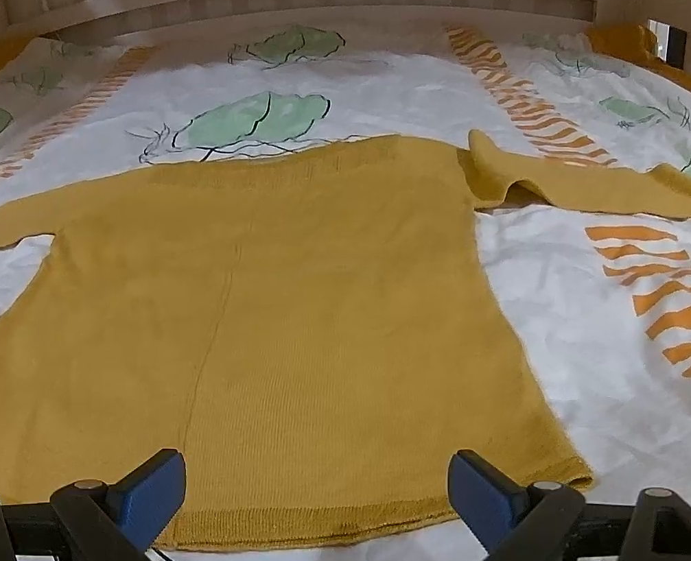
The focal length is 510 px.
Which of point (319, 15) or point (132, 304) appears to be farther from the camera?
point (319, 15)

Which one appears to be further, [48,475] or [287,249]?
[287,249]

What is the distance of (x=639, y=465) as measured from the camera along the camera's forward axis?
193mm

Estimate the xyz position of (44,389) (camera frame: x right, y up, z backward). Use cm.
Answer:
(-19.6, -6.6, -28.7)

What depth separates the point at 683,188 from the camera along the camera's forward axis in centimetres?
47.5

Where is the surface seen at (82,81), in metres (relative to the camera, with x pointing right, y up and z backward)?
(-0.622, 0.501, -1.061)

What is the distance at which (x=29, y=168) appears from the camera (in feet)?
2.251

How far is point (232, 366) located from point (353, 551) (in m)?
0.139

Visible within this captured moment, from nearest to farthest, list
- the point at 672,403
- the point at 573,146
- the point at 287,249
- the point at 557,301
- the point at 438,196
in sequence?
the point at 672,403 < the point at 557,301 < the point at 287,249 < the point at 438,196 < the point at 573,146

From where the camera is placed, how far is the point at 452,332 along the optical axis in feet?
1.008

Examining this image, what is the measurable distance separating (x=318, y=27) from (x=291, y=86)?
0.481 meters

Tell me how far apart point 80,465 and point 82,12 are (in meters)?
1.488

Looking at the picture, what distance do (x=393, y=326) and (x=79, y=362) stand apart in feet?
0.684

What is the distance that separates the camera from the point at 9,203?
0.559 meters

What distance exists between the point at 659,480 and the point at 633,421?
0.191ft

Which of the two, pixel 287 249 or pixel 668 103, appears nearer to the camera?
pixel 287 249

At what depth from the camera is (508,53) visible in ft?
3.299

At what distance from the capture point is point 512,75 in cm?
89.5

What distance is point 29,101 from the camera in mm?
944

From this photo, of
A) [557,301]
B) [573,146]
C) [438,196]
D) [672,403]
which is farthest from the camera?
[573,146]

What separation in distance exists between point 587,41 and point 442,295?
1204 millimetres

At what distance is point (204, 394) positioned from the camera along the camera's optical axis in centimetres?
27.7

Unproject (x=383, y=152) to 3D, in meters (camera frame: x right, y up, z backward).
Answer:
(0.042, 0.140, -0.549)
